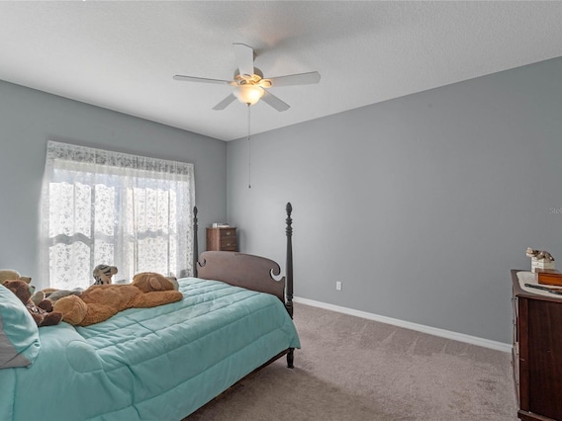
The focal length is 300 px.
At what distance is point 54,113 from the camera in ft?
11.0

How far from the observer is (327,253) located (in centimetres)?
418

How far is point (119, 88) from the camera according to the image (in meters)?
3.22

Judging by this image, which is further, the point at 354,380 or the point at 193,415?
the point at 354,380

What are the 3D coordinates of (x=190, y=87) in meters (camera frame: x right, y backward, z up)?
(-0.97, -3.22, 1.32)

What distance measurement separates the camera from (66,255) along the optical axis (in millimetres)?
3397

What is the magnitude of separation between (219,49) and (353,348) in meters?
2.98

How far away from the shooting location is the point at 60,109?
341 cm

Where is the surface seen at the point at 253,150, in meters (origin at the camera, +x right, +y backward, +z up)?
(-0.46, -5.05, 1.00)

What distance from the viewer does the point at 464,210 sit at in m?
3.23

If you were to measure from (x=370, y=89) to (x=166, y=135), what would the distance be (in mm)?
2934

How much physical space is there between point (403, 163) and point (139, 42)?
2943 mm

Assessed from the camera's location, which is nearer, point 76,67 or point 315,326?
point 76,67

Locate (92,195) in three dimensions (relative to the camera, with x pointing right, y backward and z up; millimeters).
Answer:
(-2313, -3633, 188)

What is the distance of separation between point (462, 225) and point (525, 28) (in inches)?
69.4

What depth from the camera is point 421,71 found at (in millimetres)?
3003

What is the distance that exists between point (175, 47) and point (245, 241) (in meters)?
3.28

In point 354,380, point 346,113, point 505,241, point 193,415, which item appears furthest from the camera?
point 346,113

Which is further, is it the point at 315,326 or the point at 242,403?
the point at 315,326

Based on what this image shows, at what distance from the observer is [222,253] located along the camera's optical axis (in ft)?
10.2

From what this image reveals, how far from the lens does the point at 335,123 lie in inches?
163

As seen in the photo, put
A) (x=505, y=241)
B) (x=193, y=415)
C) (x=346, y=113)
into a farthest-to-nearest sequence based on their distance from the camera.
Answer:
(x=346, y=113), (x=505, y=241), (x=193, y=415)

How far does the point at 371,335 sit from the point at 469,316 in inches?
38.8
